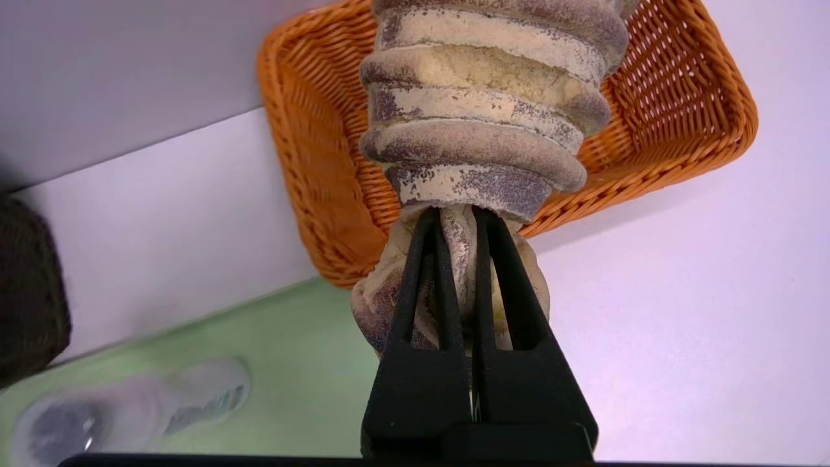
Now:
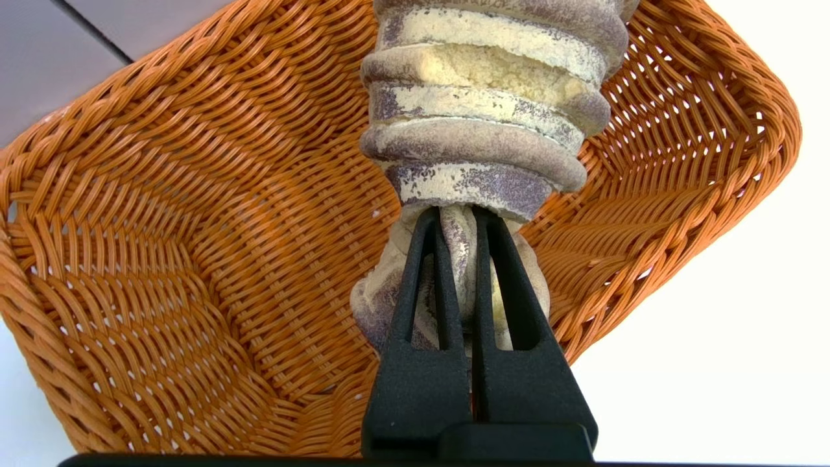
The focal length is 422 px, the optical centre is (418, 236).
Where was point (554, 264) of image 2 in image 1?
hidden
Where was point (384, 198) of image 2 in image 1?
hidden
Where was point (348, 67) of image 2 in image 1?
hidden
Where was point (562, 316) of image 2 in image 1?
hidden
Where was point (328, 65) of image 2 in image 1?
hidden
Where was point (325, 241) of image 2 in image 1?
hidden
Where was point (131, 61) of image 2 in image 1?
out of view
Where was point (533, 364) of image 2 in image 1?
on the gripper
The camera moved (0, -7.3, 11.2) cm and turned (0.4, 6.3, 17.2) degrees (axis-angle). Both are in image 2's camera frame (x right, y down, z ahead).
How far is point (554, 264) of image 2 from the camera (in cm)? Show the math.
Same point in image 1: hidden, so can't triangulate
Depth ≈ 20.3 cm
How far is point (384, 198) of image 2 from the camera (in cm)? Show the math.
Same point in image 1: hidden, so can't triangulate
Depth ≈ 24.7 cm
